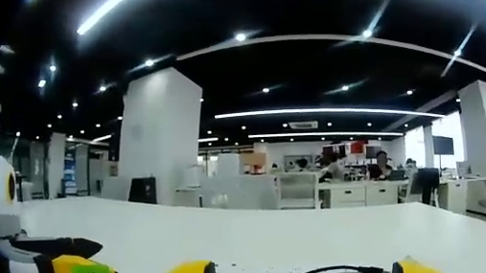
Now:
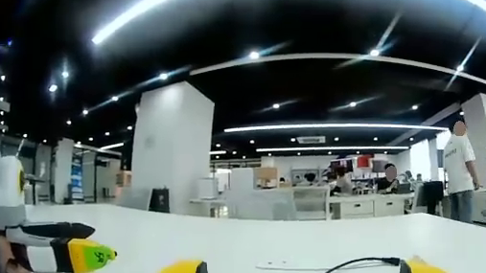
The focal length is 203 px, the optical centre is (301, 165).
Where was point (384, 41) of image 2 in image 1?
[377, 22]
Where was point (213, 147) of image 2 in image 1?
[203, 134]
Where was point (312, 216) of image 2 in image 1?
[301, 205]
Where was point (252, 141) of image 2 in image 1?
[244, 127]
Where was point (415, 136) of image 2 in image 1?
[410, 122]
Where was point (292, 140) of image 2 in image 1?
[284, 125]
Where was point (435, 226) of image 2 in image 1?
[430, 218]
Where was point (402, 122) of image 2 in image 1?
[396, 107]
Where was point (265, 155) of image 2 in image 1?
[257, 141]
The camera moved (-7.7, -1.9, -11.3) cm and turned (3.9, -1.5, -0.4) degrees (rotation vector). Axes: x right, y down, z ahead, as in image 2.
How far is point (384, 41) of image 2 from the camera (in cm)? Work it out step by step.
Same point in image 1: (377, 22)
Lens distortion: too large to triangulate
Depth ≈ 238.2 cm
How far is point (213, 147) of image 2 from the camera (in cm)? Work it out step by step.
Same point in image 1: (203, 134)
Lens distortion: too large to triangulate
Depth ≈ 527.1 cm
